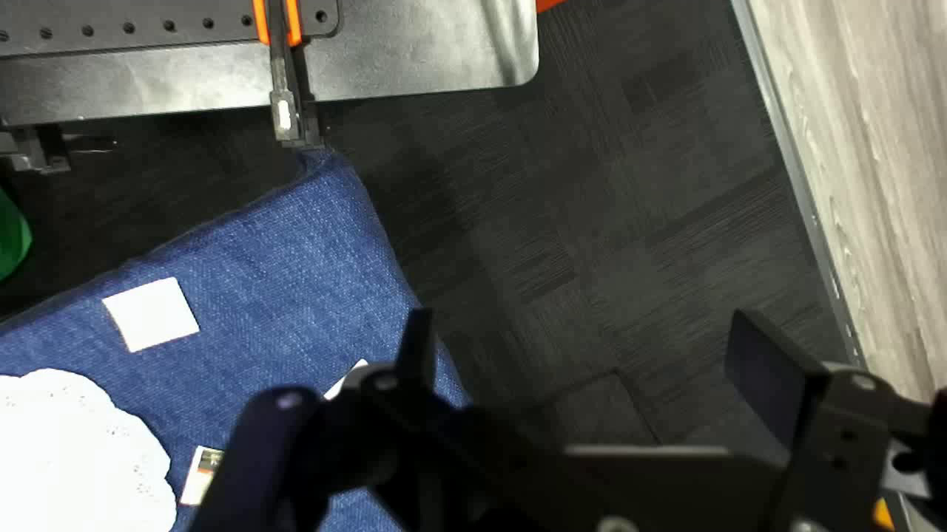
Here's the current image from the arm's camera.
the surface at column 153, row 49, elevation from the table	4.2 centimetres
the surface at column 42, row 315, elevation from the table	0.0 centimetres
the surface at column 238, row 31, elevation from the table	5.5 centimetres
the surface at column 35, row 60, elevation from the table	4.1 centimetres
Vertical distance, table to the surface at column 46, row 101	3.9 centimetres
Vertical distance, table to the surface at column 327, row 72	5.0 centimetres
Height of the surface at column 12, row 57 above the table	3.7 centimetres
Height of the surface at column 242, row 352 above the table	0.0 centimetres
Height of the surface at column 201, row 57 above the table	4.4 centimetres
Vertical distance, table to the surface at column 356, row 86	5.2 centimetres
